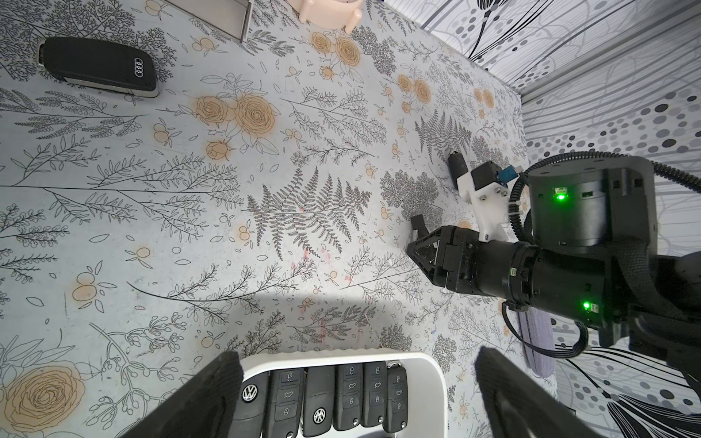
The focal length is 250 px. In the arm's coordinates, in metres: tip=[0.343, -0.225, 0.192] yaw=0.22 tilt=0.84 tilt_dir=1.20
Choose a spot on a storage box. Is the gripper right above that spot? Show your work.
Storage box: pixel (341, 358)
Where the gripper would land: (258, 307)
Gap right in the image ≈ 0.058 m
Gap up in the image ≈ -0.038 m
Image right, in the arm's axes = (cos(yaw), sin(yaw)) = (cos(0.22), sin(0.22)) = (0.976, 0.218)
Image up, in the arm's axes = (-sin(yaw), cos(yaw)) = (-0.218, 0.976)
Move = gap right × image right + gap up × image up = 0.058 × (0.976, 0.218) + (-0.038) × (-0.218, 0.976) = (0.065, -0.024) m
Goal = tip + move = (0.343, -0.225) + (0.065, -0.024) = (0.408, -0.249) m
Length of the move = √(0.065² + (-0.024)²) = 0.069 m
Lined up (within 0.02 m)? 0.069 ≥ 0.02, so no
